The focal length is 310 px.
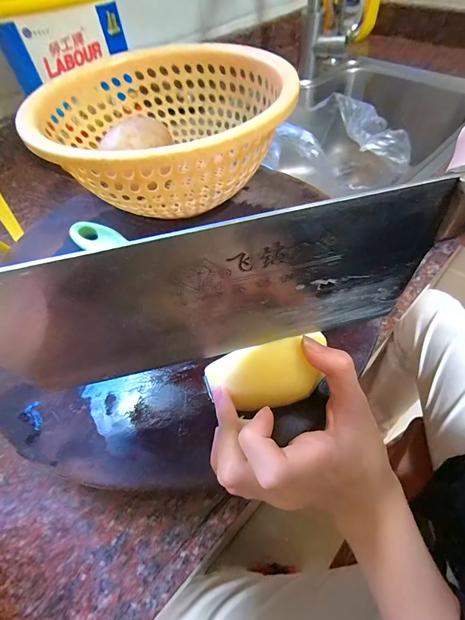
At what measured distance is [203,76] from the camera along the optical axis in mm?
359

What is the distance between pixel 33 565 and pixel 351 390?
227 mm

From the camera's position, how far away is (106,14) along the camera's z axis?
1.173ft

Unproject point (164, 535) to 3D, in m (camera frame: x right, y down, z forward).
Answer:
(-0.044, 0.147, 0.203)

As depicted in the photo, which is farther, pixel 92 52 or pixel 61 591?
pixel 92 52

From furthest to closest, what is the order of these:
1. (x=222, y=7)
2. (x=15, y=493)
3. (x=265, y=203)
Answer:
(x=222, y=7), (x=265, y=203), (x=15, y=493)

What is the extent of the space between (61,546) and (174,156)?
267mm

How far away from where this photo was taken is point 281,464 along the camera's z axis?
0.14 meters

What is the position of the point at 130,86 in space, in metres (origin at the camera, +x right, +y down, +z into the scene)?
(-0.116, -0.257, 0.358)

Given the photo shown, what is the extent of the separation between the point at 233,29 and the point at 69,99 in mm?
519

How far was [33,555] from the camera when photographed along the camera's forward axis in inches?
7.90

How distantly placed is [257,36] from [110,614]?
946 mm

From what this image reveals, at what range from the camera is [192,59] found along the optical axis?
0.35m

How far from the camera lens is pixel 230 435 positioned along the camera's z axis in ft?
0.52

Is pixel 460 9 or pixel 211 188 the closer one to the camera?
pixel 211 188

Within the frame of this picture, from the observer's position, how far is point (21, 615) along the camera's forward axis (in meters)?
0.18

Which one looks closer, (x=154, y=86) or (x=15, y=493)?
(x=15, y=493)

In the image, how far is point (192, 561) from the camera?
7.50 inches

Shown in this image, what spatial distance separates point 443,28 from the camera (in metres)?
0.68

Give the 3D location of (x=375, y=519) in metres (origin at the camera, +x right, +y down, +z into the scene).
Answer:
(0.086, 0.126, 0.188)

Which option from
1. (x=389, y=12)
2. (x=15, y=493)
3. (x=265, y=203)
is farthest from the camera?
(x=389, y=12)

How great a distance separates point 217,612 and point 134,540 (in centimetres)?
27.9

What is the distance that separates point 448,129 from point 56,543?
92.2 cm
